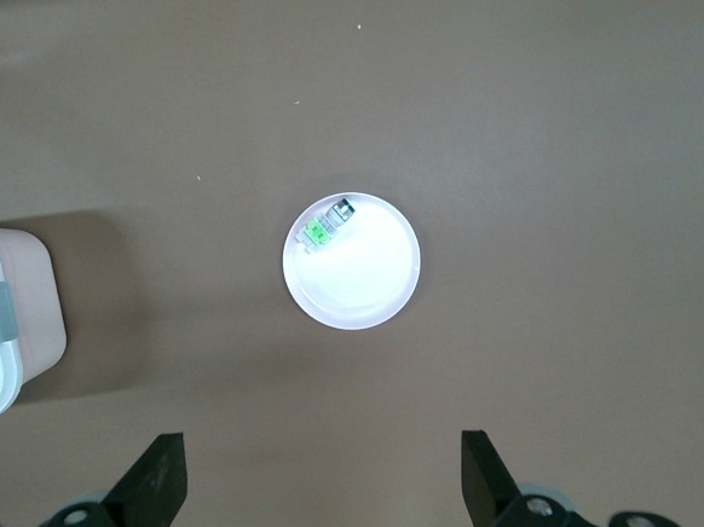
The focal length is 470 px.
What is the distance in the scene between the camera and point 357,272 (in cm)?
64.1

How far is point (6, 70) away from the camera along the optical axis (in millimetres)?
631

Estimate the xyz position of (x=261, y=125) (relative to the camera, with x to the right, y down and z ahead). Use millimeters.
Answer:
(-121, -186, 632)

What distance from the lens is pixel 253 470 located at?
67.1cm

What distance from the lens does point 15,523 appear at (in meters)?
0.682

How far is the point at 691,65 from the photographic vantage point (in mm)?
619

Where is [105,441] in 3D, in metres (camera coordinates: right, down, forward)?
(-0.356, 0.258, 0.670)

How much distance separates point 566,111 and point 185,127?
0.513 metres

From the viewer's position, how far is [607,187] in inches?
24.92

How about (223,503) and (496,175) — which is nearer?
(496,175)

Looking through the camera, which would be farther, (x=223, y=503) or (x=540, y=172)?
(x=223, y=503)

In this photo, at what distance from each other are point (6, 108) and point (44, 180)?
0.107 m

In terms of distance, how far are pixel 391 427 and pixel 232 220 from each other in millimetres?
366

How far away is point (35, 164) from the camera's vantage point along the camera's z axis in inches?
25.18

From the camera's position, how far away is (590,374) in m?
0.654

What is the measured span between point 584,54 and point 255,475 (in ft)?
2.428

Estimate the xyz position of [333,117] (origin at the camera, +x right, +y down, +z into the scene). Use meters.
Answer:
(-0.025, -0.195, 0.630)

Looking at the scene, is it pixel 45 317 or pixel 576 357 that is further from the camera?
pixel 576 357

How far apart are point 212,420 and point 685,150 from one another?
2.474 feet

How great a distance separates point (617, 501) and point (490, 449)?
0.702m

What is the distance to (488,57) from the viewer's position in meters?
0.622
